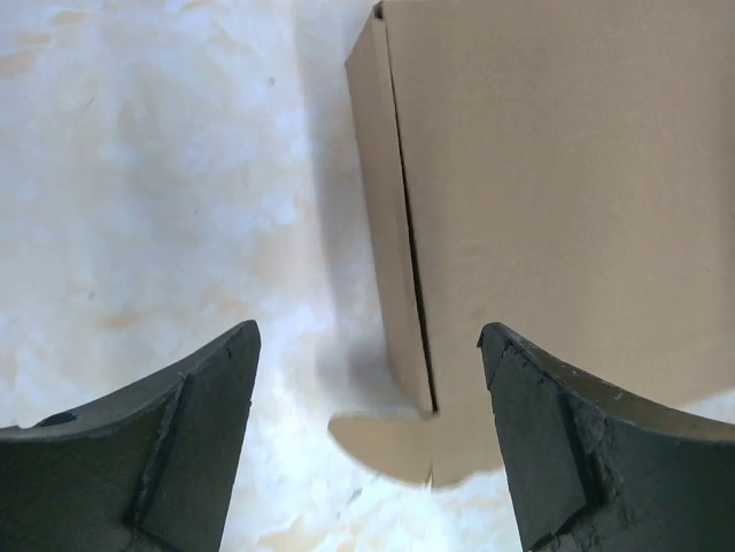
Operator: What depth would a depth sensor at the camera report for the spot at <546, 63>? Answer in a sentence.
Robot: Along the camera's viewing axis, the spot at <546, 63> is 0.202 metres out.
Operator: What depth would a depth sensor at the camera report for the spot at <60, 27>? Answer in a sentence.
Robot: Along the camera's viewing axis, the spot at <60, 27> is 0.207 metres out.
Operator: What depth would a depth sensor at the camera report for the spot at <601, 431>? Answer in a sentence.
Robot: Along the camera's viewing axis, the spot at <601, 431> is 0.073 metres out.
